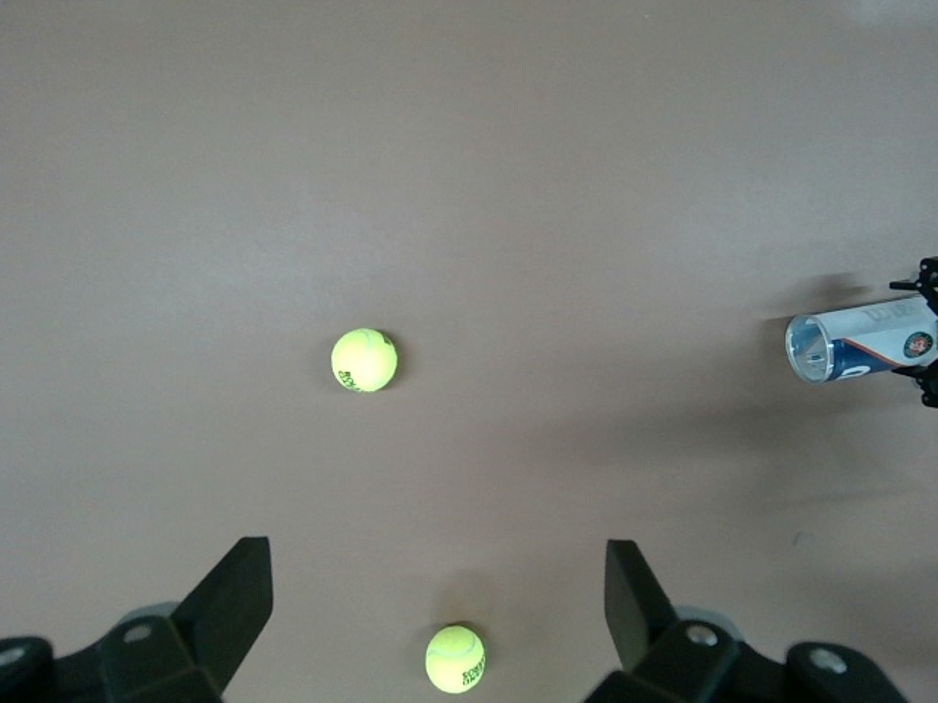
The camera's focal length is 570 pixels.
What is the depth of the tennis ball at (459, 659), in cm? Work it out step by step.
Physical size ≈ 6.6 cm
Endpoints: (425, 659), (484, 659)
Size in pixels = 484 − 425 = 59 px
Depth = focal length × physical size / size in pixels = 570 × 6.6 / 59 = 63.8 cm
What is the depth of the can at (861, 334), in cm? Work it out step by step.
Physical size ≈ 6.7 cm
Endpoints: (857, 307), (868, 372)
Size in pixels = √((868 − 857)² + (372 − 307)²) = 66 px
Depth = focal length × physical size / size in pixels = 570 × 6.7 / 66 = 57.9 cm
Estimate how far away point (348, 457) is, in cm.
65.3
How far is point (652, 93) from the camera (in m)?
0.617
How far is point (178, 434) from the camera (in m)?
0.648
